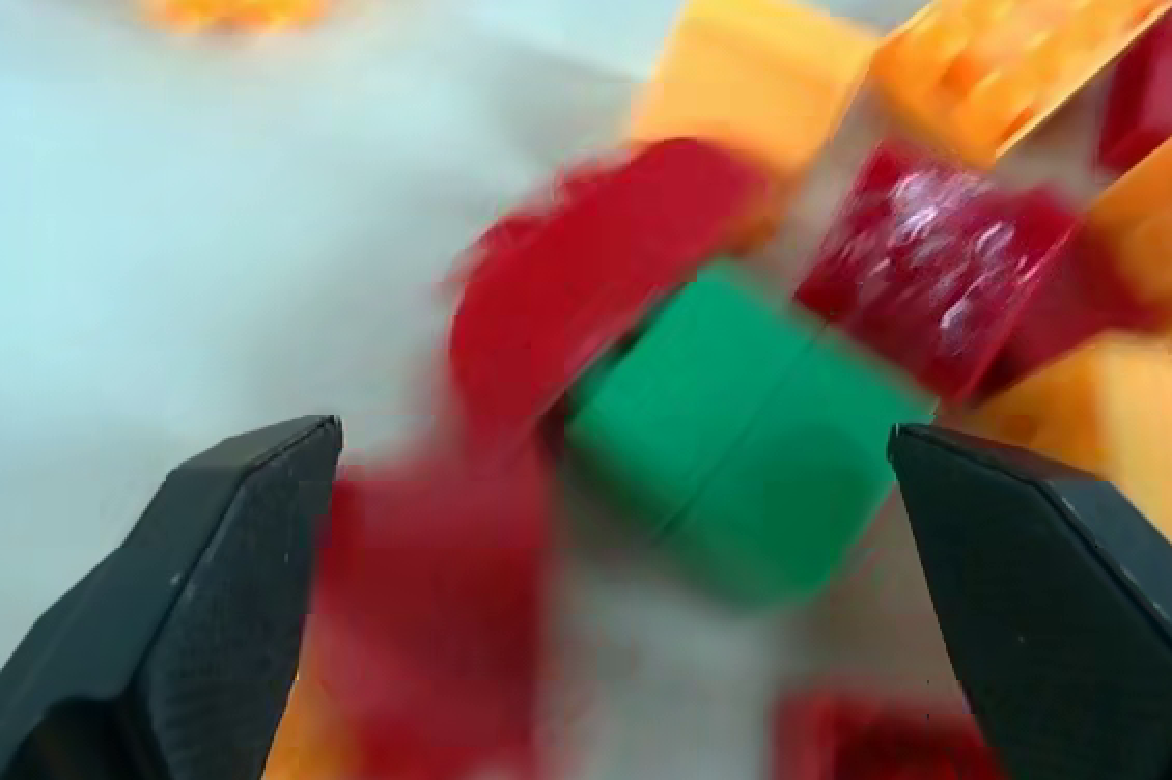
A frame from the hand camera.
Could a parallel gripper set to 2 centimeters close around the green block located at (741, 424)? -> No.
